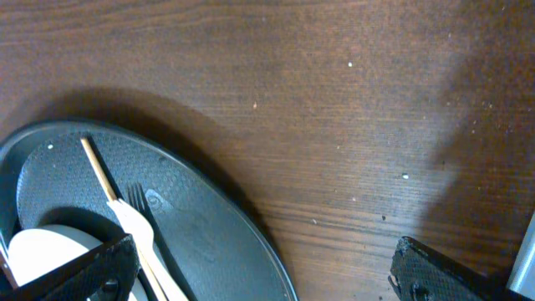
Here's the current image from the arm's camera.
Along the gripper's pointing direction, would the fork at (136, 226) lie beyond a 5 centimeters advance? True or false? True.
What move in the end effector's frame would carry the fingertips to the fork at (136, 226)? 12.2 centimeters left / 10.0 centimeters down / 12.8 centimeters forward.
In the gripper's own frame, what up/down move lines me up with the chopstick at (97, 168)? 4.5 centimeters down.
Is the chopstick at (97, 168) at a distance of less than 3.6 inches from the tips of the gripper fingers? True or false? False.
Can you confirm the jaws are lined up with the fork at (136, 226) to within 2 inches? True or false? False.
